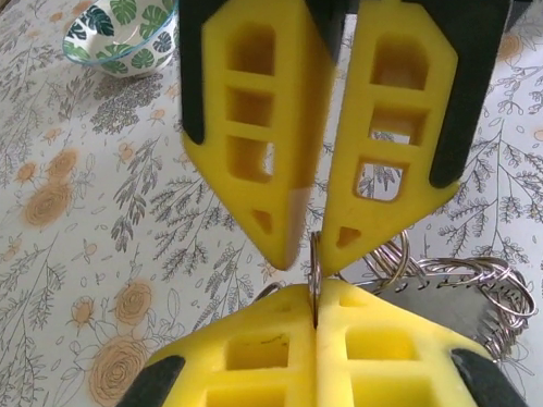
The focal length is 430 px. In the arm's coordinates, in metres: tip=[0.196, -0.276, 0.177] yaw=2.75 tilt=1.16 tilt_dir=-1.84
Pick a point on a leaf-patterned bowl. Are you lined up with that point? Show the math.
Leaf-patterned bowl: pixel (125, 35)
Spot straight below the gripper: below the image
Error right in the image ≈ -0.242 m
Error up in the image ≈ 0.356 m
Image right, in the arm's axes = (cos(yaw), sin(yaw)) = (cos(2.75), sin(2.75)) = (-0.924, 0.382)
Image up, in the arm's axes = (-sin(yaw), cos(yaw)) = (-0.382, -0.924)
Move = error right × image right + error up × image up = -0.242 × (-0.924, 0.382) + 0.356 × (-0.382, -0.924) = (0.088, -0.421) m
Target = tip + move = (0.196, -0.276) + (0.088, -0.421) = (0.284, -0.697) m
Length of the move = √(0.088² + (-0.421)²) = 0.430 m
Lined up (within 0.02 m)? 0.430 ≥ 0.02, so no
